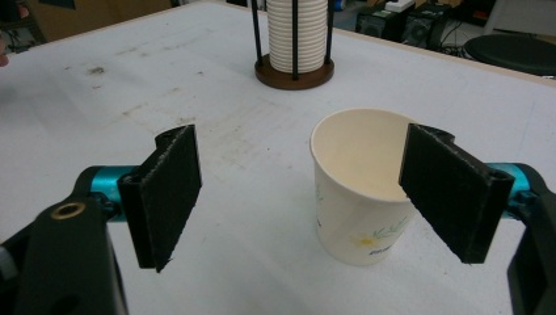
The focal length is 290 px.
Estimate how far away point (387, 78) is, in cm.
37.0
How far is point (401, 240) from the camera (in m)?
0.20
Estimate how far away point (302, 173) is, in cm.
24.8
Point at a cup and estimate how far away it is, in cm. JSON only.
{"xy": [365, 209], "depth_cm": 13.7}
